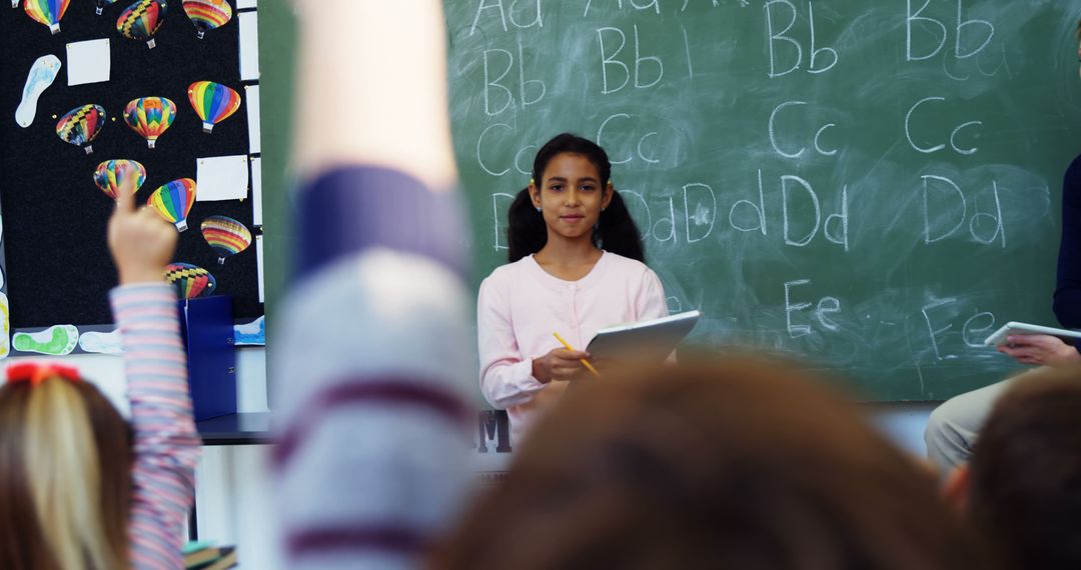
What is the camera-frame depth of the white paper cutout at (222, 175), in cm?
334.6
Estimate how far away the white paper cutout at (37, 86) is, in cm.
354.3
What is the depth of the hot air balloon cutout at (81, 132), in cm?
351.2
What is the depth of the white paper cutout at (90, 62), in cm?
350.4
